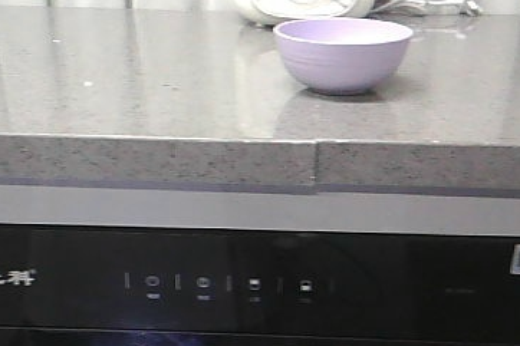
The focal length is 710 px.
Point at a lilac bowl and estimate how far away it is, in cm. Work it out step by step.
Pixel: (336, 55)
Endpoints: (280, 55), (404, 55)
Size in pixels = 404 - 280 = 124 px
Actual size ≈ 11.7 cm
Distance from the camera = focal length × actual size / size in pixels = 710 × 11.7 / 124 = 67.0 cm
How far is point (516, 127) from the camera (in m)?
0.61
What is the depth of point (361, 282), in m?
0.65
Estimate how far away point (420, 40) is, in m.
0.95
